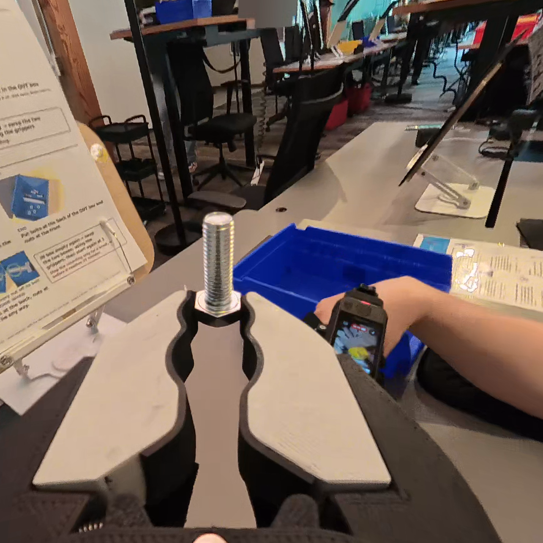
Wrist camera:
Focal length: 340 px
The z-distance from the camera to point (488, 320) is 40 cm.
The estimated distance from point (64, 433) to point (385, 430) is 7 cm.
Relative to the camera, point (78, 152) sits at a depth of 45 cm.
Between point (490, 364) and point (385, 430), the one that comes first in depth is point (385, 430).
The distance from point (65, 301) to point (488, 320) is 50 cm.
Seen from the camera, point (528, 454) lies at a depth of 41 cm.
